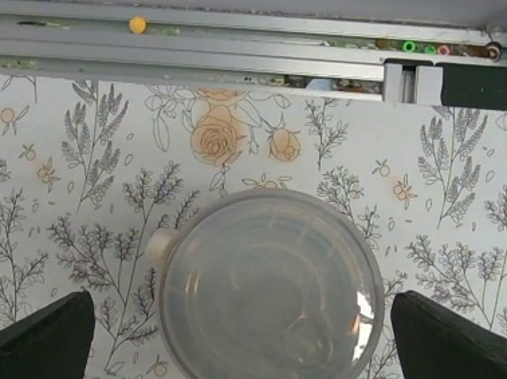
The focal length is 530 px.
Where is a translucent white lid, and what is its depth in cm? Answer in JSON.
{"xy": [272, 316], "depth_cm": 14.8}
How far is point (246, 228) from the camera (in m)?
0.148
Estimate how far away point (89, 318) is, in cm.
14.6
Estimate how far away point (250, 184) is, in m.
0.295
